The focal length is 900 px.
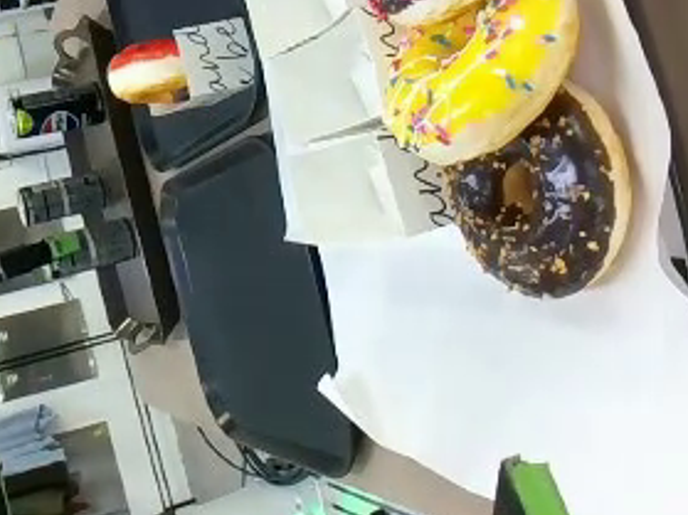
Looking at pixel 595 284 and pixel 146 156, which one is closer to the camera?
pixel 595 284

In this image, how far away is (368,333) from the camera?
53.1cm

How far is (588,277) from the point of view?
0.35 m

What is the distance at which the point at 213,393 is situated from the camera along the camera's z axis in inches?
32.45

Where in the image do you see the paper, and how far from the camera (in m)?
(600, 393), 0.381 m

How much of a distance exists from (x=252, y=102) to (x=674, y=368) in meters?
0.40

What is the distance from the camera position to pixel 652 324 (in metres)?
0.34

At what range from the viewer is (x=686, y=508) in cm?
34.1

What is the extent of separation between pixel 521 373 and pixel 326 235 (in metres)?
0.14

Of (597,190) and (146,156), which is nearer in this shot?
(597,190)

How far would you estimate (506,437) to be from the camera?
44.3 centimetres

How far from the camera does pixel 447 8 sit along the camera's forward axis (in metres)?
0.35

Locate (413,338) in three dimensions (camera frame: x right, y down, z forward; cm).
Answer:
(3.9, 4.5, 49.5)

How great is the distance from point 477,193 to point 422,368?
13.7cm

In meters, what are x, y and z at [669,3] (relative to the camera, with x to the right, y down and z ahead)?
(0.134, -0.101, 0.341)

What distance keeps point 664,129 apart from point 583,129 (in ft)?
0.11

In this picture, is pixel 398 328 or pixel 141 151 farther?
pixel 141 151

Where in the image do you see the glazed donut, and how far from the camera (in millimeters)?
(149,70), 630 millimeters

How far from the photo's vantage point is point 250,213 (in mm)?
683
